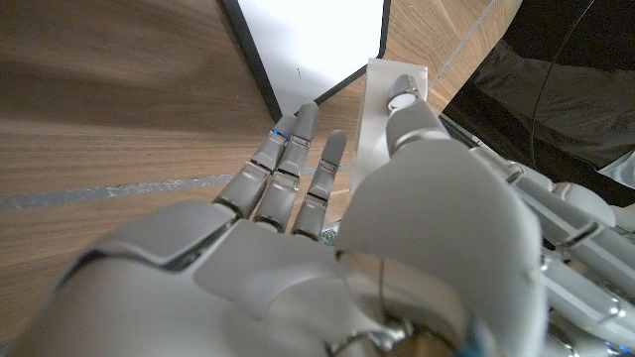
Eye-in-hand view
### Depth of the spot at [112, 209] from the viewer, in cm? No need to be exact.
Somewhere near 27 cm.

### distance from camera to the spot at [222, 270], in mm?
Around 60 mm.

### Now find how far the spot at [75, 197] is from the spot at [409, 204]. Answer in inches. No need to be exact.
Somewhere around 13 in.

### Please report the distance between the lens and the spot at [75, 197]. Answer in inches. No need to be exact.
The camera is 9 in from the spot at [75, 197].

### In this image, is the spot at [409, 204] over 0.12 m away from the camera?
No.

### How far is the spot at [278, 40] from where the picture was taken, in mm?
Roughly 249 mm from the viewpoint.

